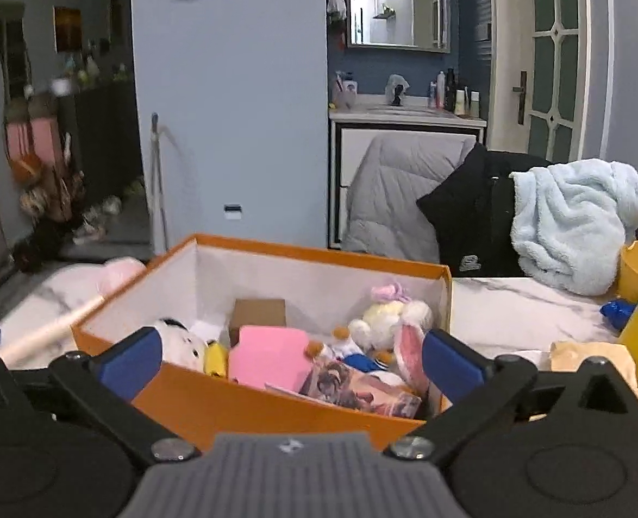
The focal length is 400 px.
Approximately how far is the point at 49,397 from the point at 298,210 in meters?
1.948

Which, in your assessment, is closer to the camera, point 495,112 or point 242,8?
point 242,8

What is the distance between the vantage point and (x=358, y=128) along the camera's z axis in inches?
73.13

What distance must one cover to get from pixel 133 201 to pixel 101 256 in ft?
3.281

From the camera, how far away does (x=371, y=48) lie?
2.090m

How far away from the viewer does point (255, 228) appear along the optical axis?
204.3cm

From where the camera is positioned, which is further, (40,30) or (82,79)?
(82,79)

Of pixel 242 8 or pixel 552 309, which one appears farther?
pixel 242 8

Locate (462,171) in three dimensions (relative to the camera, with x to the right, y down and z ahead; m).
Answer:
(0.316, -0.186, 0.837)

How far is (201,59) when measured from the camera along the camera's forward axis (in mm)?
1648

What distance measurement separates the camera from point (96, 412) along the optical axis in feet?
0.210

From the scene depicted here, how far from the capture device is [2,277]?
1.857 m

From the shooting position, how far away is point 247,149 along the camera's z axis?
185.1 cm

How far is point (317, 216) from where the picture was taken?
2.018 metres

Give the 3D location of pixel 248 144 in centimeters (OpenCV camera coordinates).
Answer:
(-32.8, -53.6, 184.0)

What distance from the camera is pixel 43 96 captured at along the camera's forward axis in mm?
2224

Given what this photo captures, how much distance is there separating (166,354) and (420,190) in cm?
72.2

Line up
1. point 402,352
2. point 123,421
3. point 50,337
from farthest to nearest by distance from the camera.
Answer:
point 50,337, point 402,352, point 123,421

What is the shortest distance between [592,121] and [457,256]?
2.193ft

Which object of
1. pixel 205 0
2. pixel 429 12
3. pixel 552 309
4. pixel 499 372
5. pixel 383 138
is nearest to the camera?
pixel 499 372

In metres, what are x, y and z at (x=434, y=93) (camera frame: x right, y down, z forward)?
(0.699, -0.974, 2.211)

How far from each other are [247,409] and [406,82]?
229.4 centimetres

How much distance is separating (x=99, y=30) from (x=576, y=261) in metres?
3.986
